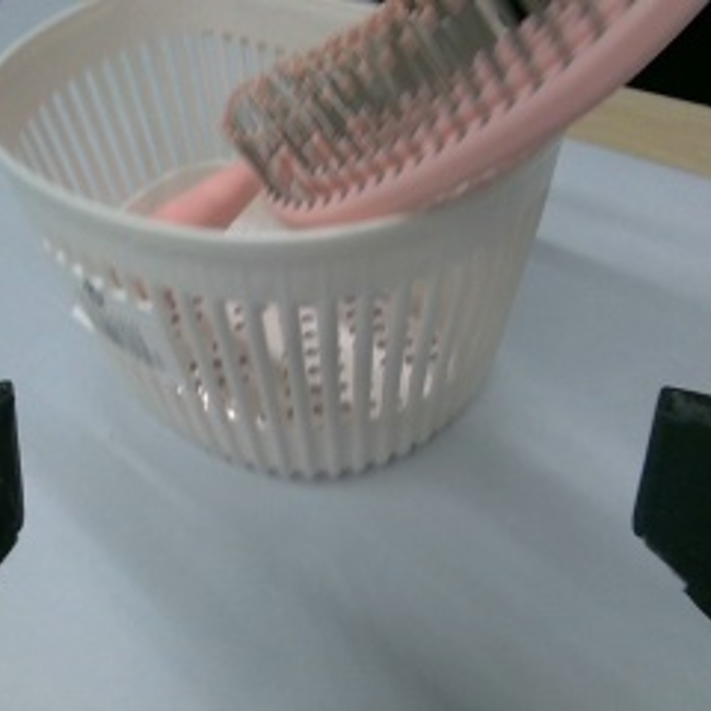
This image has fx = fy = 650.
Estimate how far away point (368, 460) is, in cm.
19.7
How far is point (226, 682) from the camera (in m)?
0.166
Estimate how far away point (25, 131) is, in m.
0.197
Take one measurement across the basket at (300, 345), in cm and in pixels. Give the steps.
Physical size ≈ 17.5 cm
Edges: (18, 40), (487, 372)
Size in pixels = √((487 − 18)² + (372 − 40)²) = 575 px
